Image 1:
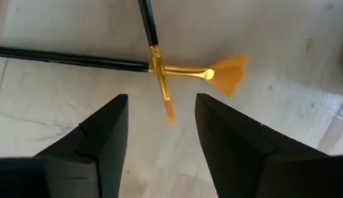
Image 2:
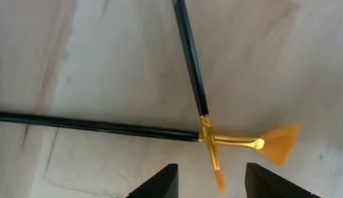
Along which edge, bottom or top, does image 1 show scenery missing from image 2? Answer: Bottom
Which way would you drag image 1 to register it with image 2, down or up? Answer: Down
